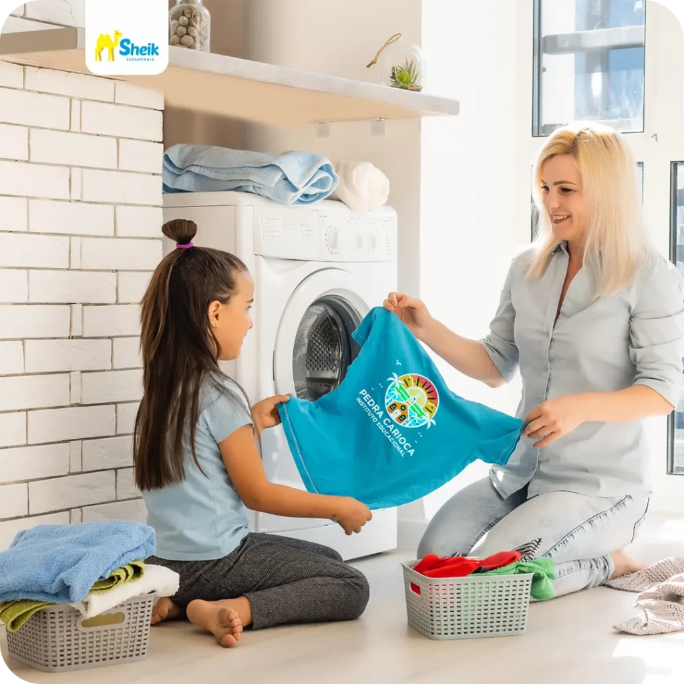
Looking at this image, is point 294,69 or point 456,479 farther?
point 456,479

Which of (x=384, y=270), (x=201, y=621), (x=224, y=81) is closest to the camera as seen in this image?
(x=201, y=621)

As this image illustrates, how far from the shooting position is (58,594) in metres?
1.86

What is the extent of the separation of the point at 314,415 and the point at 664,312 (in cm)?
85

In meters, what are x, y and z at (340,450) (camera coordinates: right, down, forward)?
(0.00, 0.26, 2.48)

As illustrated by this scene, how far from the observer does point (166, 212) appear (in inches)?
109

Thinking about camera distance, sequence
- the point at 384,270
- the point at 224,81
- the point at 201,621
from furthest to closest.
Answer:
the point at 384,270 → the point at 224,81 → the point at 201,621

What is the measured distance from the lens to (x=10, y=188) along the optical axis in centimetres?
233

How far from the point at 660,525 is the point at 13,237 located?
86.7 inches

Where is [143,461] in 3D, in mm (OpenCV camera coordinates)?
(-419, 252, 2230)

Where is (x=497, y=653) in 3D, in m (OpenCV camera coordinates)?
(0.30, 0.60, 2.03)

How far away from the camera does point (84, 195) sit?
248cm

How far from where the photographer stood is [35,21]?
7.98 ft

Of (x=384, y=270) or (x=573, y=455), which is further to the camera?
(x=384, y=270)

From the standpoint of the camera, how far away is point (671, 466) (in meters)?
3.59

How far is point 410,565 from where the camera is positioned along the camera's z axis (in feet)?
7.37

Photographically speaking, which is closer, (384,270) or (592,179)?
(592,179)

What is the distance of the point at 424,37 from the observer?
10.3 feet

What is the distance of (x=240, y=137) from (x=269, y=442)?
3.96ft

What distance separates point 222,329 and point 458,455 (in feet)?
2.05

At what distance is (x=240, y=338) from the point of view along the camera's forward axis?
2.34m

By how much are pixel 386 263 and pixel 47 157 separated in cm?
101

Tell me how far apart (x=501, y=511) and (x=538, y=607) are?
289mm
